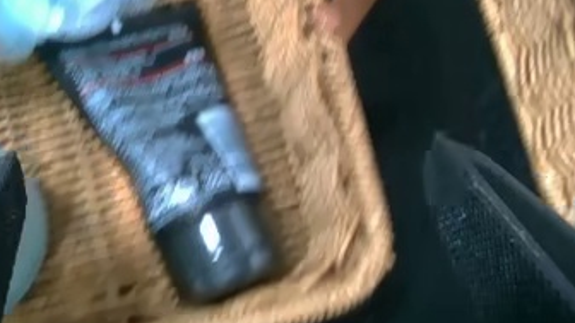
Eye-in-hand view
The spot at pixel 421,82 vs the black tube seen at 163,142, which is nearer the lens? The black tube seen at 163,142.
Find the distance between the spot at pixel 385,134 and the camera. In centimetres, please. 28.2 centimetres.
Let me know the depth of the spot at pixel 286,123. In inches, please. 9.9 inches.
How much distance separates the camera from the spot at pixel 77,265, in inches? 8.9 inches.
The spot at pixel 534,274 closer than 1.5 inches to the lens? No.
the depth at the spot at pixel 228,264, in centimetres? 20.4 centimetres.
